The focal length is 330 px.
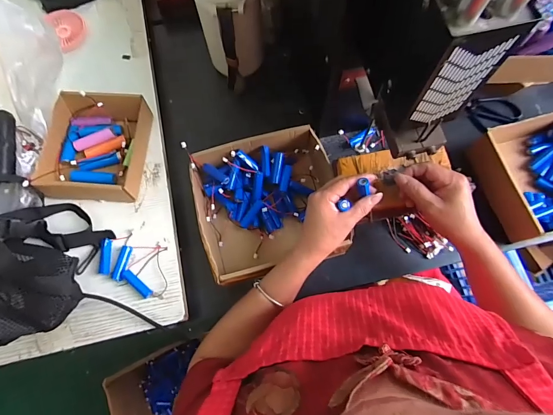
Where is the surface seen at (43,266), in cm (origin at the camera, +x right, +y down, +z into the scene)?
(-27.8, 7.1, 40.0)

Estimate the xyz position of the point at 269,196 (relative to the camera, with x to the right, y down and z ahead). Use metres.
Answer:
(-0.012, -0.019, 0.547)

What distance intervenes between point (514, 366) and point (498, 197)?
348 millimetres

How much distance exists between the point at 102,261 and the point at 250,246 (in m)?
0.217

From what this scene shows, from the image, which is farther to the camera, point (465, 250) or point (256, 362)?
point (465, 250)

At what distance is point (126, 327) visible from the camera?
46.2 centimetres

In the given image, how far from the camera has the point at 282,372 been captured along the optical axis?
10.92 inches

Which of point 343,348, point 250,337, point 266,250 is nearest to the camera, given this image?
point 343,348

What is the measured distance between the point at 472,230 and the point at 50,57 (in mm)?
614

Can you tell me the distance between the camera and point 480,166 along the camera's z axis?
0.537m

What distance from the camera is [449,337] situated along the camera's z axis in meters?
0.277

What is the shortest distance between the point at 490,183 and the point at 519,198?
5.5cm

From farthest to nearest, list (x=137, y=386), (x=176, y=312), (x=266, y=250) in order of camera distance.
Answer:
(x=137, y=386) → (x=266, y=250) → (x=176, y=312)

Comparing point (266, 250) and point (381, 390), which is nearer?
point (381, 390)

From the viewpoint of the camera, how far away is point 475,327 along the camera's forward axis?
0.948 ft

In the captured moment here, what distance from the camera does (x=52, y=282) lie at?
39.4cm

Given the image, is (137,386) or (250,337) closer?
(250,337)

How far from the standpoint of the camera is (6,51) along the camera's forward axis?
17.66 inches

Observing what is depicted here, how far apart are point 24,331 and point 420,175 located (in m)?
0.531

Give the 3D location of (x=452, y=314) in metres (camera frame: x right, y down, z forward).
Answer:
(0.161, 0.098, 0.307)

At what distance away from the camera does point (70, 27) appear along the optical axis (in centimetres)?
62.4

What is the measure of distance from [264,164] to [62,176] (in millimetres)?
309

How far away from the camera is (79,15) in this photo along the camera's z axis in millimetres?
632
